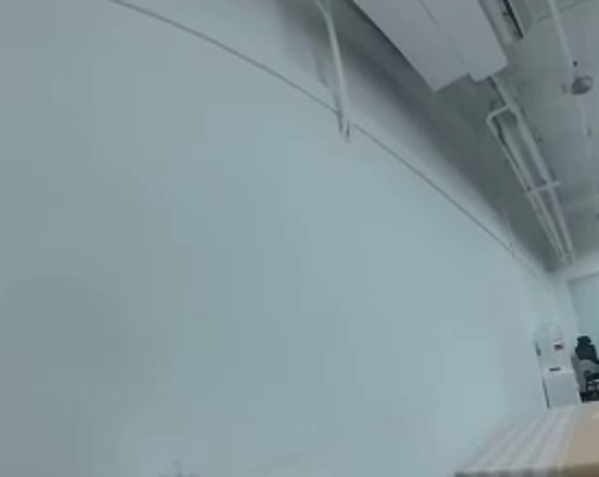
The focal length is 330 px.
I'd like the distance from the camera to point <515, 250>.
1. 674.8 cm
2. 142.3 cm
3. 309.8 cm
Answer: 3. 309.8 cm
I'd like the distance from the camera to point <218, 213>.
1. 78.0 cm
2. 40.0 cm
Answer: 1. 78.0 cm
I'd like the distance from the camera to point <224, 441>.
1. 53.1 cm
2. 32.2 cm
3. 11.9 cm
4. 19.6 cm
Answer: 1. 53.1 cm
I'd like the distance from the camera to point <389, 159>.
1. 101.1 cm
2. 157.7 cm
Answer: 2. 157.7 cm
